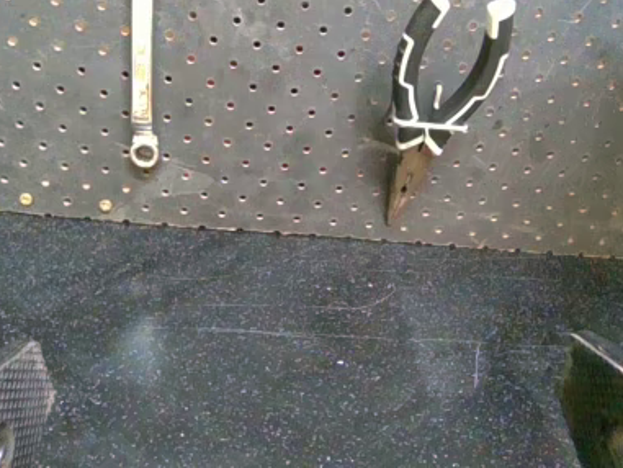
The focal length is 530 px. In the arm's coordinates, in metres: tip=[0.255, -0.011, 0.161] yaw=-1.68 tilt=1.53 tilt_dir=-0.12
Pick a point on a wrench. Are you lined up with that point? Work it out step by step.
Wrench: at (141, 27)
Going straight down, the gripper lands: below the image
Error right in the image ≈ -0.101 m
Error up in the image ≈ 0.236 m
Image right, in the arm's axes = (cos(yaw), sin(yaw)) = (cos(-1.68), sin(-1.68)) = (-0.109, -0.994)
Image up, in the arm's axes = (-sin(yaw), cos(yaw)) = (0.994, -0.109)
Move = error right × image right + error up × image up = -0.101 × (-0.109, -0.994) + 0.236 × (0.994, -0.109) = (0.246, 0.075) m
New position = tip + move = (0.255, -0.011) + (0.246, 0.075) = (0.501, 0.064) m
Length of the move = √(0.246² + 0.075²) = 0.257 m
Lined up (within 0.02 m)? 0.257 ≥ 0.02, so no
